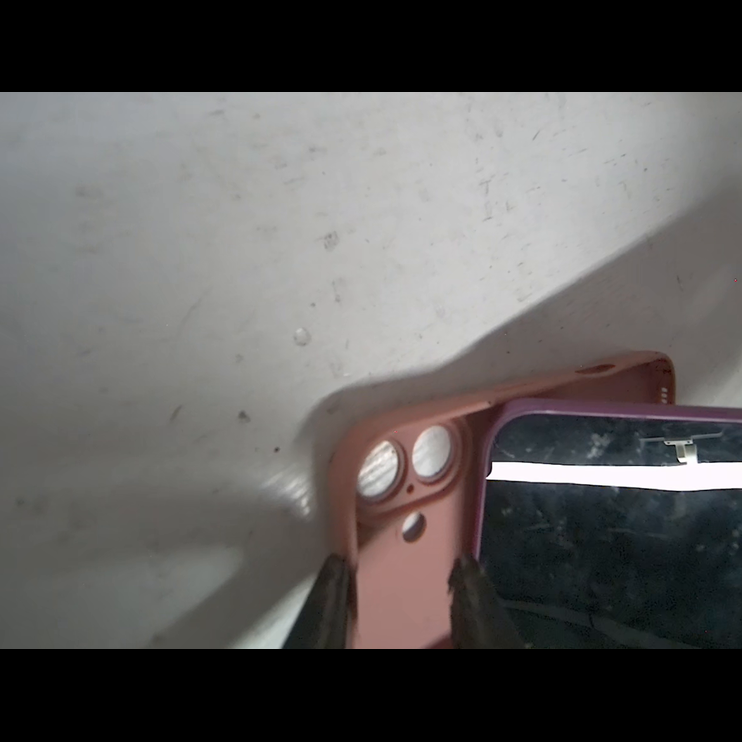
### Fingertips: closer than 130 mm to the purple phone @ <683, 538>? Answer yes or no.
yes

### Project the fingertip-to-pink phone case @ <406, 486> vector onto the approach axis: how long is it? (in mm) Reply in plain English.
21 mm.

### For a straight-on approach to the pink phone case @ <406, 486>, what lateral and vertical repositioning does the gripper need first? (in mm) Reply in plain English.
3 mm to the right and 4 mm up.

